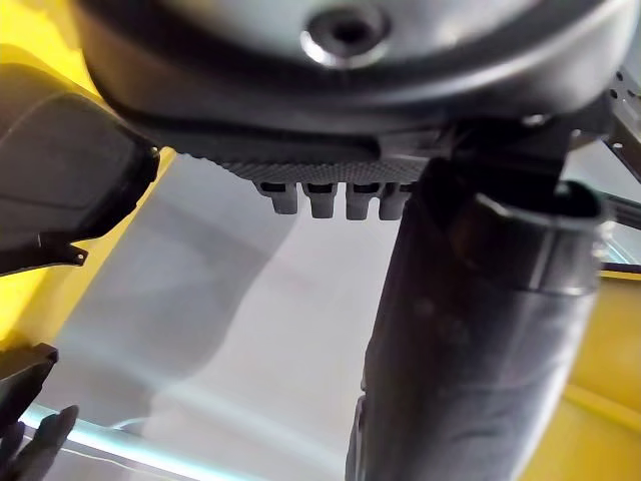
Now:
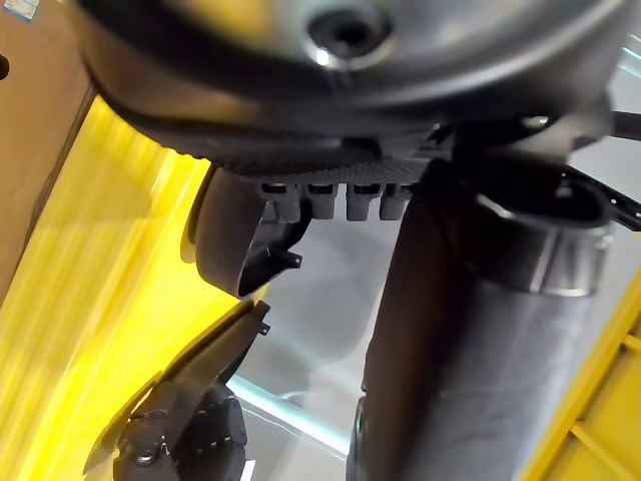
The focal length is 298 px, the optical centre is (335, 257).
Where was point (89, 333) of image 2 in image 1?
out of view
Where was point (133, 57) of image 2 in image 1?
on the gripper
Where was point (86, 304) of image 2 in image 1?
out of view
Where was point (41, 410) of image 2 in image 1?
out of view
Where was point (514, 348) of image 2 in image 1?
on the gripper
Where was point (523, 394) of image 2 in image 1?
on the gripper
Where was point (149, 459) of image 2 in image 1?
out of view
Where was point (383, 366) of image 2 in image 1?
on the gripper
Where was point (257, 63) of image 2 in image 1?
on the gripper
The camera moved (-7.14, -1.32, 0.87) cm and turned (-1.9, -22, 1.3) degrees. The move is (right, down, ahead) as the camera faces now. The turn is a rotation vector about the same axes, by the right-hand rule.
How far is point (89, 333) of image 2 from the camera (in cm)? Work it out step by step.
Match in image 1: out of view, so can't triangulate
Estimated depth ≈ 14.8 cm
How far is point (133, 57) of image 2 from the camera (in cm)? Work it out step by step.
Match in image 1: it moves with the camera, so can't triangulate
Estimated depth ≈ 4.2 cm
